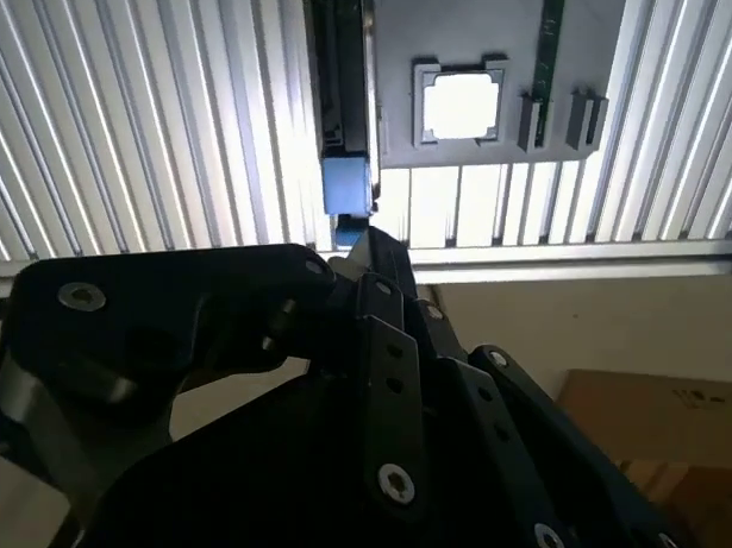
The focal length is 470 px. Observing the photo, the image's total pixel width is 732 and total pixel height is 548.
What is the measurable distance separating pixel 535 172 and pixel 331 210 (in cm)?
22.2

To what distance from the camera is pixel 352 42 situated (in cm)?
17.8

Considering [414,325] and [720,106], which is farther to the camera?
[720,106]

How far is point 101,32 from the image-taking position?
0.310 m

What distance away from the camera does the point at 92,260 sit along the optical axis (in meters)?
0.080

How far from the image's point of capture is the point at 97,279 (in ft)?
0.252

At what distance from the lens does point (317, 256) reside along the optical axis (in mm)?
116

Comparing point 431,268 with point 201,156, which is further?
point 431,268

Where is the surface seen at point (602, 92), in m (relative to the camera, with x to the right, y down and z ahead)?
(0.166, -0.128, 0.328)

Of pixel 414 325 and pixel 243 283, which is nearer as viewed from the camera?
pixel 243 283

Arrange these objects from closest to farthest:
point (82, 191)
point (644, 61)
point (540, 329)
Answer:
point (644, 61) < point (82, 191) < point (540, 329)

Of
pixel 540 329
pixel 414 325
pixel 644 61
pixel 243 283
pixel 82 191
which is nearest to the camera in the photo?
pixel 243 283

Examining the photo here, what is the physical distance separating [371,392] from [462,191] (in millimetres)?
318

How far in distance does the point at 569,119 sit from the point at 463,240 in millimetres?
121

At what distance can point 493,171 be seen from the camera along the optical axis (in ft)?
1.200

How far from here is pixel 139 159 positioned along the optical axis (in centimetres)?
35.7

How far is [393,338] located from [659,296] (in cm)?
139.7

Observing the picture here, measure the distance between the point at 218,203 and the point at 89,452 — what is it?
0.337 m

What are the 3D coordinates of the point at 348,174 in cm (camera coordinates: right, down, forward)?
(-0.8, -4.3, 20.1)

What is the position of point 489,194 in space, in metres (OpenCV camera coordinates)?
(0.099, -0.064, 0.376)

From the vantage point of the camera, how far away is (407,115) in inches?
13.14

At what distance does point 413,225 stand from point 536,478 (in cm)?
32.3

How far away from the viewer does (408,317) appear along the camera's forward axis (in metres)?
0.124
